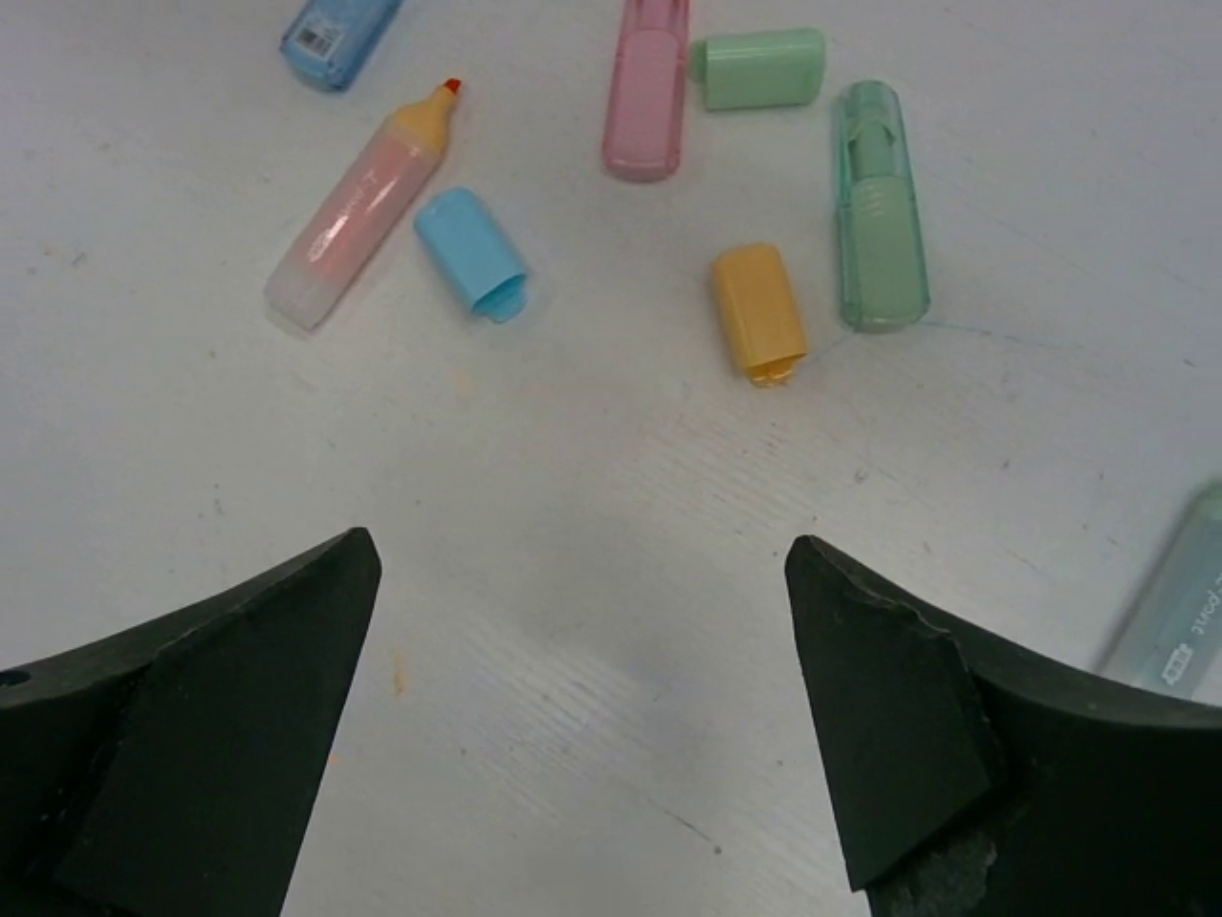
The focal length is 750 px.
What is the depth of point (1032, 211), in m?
0.253
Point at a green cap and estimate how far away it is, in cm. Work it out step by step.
Location: (766, 67)
Endpoints: (690, 74), (823, 65)
Size in pixels = √((823 - 690)² + (74 - 65)²) = 133 px
True size ≈ 4.6 cm
Distance from the camera = focal length · true size / size in pixels = 750 · 4.6 / 133 = 25.9 cm
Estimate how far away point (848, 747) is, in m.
0.115
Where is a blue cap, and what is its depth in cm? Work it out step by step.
Location: (482, 266)
Endpoints: (437, 196), (513, 315)
Size in pixels = √((513 - 437)² + (315 - 196)²) = 141 px
True size ≈ 4.7 cm
Distance from the camera = focal length · true size / size in pixels = 750 · 4.7 / 141 = 25.0 cm
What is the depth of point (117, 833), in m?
0.073
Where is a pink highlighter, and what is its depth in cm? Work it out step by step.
Location: (642, 138)
Endpoints: (612, 87), (684, 92)
Size in pixels = √((684 - 612)² + (92 - 87)²) = 72 px
True size ≈ 2.5 cm
Distance from the camera = focal length · true size / size in pixels = 750 · 2.5 / 72 = 26.0 cm
